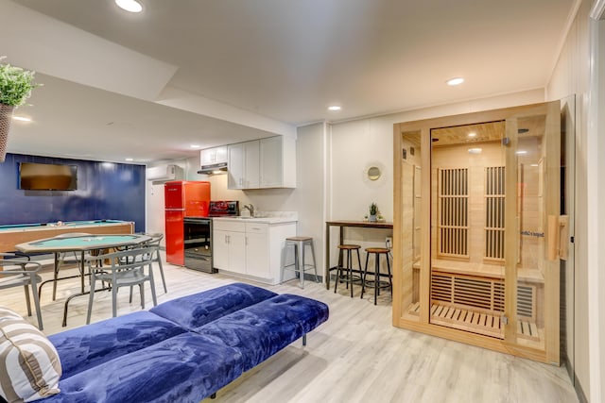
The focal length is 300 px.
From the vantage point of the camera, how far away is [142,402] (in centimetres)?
129

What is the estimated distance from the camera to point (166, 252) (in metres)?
6.26

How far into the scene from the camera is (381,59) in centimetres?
265

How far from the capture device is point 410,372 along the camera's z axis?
7.34 ft

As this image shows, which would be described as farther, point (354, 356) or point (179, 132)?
point (179, 132)

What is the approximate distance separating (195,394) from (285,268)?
3.30 m

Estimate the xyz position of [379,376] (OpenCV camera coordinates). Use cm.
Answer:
(56, 127, 218)

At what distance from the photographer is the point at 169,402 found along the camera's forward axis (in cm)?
136

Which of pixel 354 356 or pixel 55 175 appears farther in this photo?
pixel 55 175

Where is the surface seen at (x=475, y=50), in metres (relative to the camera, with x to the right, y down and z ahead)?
(1.43, -1.25, 2.48)

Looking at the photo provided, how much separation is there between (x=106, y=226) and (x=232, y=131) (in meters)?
3.51

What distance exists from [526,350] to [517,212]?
1112 mm

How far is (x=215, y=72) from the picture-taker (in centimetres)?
287

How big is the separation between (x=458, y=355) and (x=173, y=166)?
6.87 meters

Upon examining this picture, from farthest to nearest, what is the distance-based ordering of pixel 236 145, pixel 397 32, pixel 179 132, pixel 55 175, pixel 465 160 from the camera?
pixel 55 175 > pixel 236 145 > pixel 179 132 > pixel 465 160 > pixel 397 32

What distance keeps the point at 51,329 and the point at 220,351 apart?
2455 millimetres

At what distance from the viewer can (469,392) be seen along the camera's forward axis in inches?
78.7

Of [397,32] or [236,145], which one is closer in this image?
[397,32]

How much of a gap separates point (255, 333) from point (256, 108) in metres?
2.98

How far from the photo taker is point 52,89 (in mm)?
2764

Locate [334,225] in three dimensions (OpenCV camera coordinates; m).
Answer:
(0.44, 0.33, 4.22)

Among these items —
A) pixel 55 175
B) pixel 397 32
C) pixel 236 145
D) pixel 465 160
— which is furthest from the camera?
pixel 55 175

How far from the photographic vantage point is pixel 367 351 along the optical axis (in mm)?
2539
